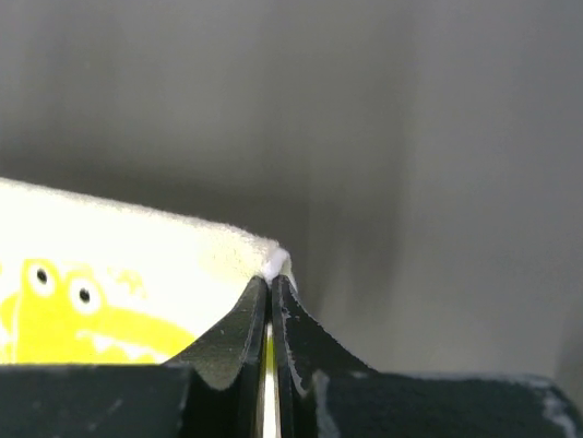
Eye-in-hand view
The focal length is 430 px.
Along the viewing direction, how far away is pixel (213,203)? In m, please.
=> About 0.229 m from the camera.
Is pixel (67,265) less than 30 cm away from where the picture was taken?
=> Yes.
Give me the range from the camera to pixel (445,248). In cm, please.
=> Maybe 19.0 cm.
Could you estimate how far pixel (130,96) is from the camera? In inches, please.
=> About 9.7 in.
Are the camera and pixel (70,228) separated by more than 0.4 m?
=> No.
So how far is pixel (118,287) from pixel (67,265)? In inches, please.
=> Approximately 1.3 in.
